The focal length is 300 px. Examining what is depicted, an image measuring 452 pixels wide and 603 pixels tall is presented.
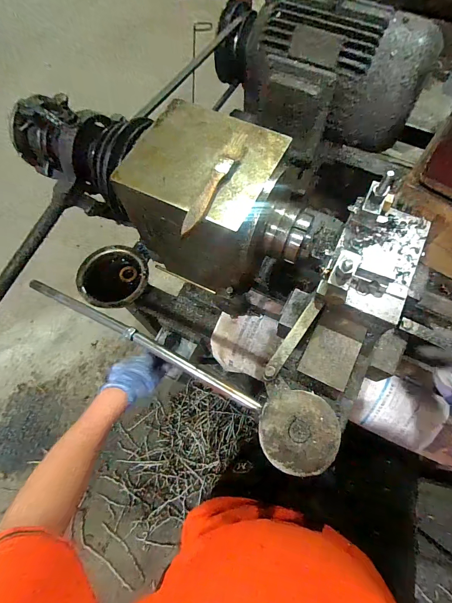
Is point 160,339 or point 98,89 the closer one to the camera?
point 160,339

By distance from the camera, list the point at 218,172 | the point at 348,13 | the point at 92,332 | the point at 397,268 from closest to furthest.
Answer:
the point at 218,172 < the point at 397,268 < the point at 348,13 < the point at 92,332

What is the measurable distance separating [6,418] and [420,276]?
61.71 inches

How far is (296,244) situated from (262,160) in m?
0.108

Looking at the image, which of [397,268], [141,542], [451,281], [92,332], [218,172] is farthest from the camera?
[92,332]

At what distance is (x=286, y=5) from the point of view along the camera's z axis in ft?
1.669

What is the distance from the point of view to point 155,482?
1.133 meters

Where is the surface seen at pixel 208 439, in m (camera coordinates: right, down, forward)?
(-0.063, 0.522, 1.115)

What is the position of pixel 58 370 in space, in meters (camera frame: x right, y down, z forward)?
(-0.730, 0.310, 1.363)

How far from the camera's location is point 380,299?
39.9 cm

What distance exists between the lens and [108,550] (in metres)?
1.065

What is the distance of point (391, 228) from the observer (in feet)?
1.446

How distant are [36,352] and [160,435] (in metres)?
0.663

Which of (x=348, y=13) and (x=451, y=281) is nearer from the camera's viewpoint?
(x=348, y=13)

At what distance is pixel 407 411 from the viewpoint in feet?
1.610

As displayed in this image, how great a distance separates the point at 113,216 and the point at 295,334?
0.359 m

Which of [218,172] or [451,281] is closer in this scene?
[218,172]

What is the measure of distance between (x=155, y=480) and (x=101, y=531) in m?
0.245

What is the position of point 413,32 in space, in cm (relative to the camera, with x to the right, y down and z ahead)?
(28.5, -40.5, 47.1)

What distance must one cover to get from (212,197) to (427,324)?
40.7 centimetres

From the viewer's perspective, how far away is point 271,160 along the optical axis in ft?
1.230

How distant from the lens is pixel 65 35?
1.363 meters

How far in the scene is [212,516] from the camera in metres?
0.468
